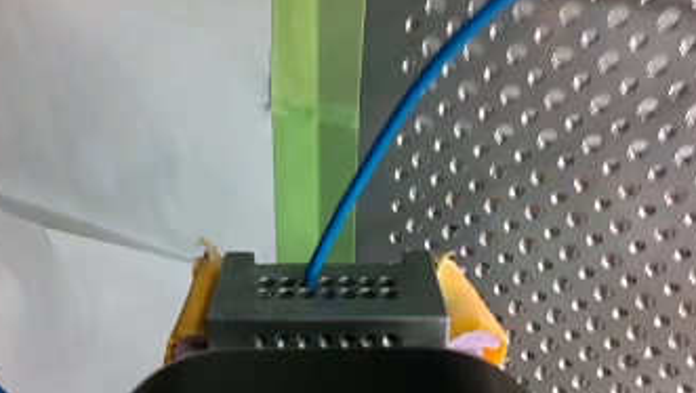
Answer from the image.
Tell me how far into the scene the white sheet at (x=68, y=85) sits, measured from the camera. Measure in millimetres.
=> 391 millimeters
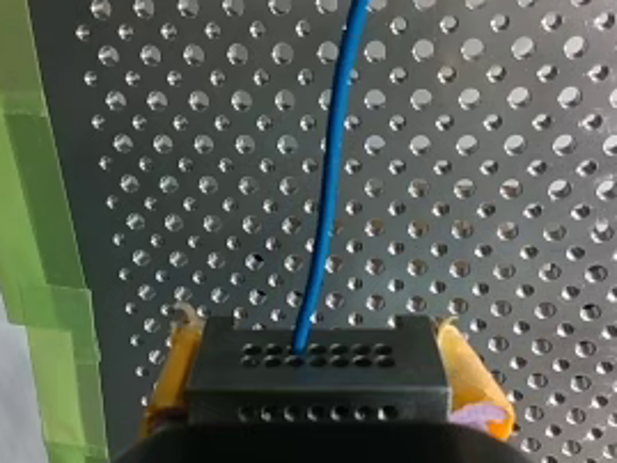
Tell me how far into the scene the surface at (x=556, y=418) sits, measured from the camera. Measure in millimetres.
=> 351 millimeters
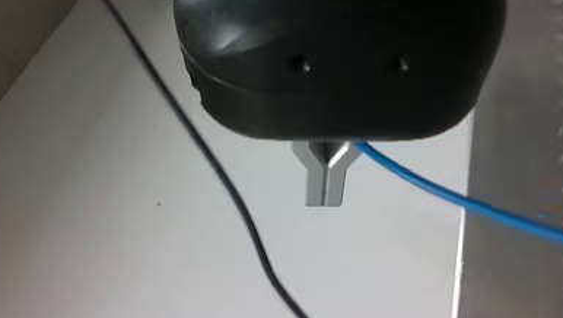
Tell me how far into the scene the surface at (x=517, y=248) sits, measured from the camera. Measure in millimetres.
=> 220 millimeters
